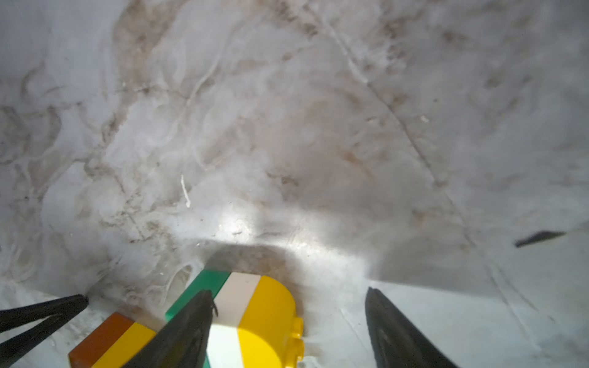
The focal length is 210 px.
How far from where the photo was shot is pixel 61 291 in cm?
17.6

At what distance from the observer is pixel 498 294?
0.093 meters

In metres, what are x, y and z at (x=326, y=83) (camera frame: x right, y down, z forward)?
(0.015, -0.038, 0.084)

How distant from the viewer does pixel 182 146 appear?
4.25 inches

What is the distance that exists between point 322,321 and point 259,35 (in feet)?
0.462

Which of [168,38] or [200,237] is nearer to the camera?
[168,38]

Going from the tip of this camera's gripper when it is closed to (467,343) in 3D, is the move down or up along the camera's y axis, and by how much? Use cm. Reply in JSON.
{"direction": "down", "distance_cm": 2.5}

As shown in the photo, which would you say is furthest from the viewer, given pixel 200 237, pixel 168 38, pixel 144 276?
pixel 144 276

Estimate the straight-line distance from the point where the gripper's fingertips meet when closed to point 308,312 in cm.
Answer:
3.5

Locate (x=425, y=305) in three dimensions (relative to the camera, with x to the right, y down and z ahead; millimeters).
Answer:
(68, 57, 103)

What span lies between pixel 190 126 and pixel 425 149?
107 mm

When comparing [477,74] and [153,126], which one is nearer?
[477,74]

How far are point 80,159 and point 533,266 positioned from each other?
0.239 m

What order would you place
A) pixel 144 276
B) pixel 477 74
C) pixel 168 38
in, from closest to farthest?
1. pixel 477 74
2. pixel 168 38
3. pixel 144 276

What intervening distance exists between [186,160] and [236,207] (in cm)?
3.5

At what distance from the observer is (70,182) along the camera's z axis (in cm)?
13.5

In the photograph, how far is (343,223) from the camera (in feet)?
0.328

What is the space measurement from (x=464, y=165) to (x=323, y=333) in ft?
0.365

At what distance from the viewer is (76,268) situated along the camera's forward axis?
16.1cm

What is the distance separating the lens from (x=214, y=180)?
0.359 ft

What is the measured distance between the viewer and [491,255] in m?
0.089

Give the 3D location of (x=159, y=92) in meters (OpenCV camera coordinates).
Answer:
(-0.065, -0.042, 0.102)

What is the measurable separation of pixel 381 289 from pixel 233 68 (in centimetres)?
12.3

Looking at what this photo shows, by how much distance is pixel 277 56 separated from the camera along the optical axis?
0.085 metres

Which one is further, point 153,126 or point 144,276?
point 144,276

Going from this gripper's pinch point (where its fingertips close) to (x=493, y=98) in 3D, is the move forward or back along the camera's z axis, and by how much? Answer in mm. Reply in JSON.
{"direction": "back", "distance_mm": 22}

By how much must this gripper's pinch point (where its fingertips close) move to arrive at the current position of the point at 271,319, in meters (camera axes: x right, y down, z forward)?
(-0.010, 0.011, 0.005)
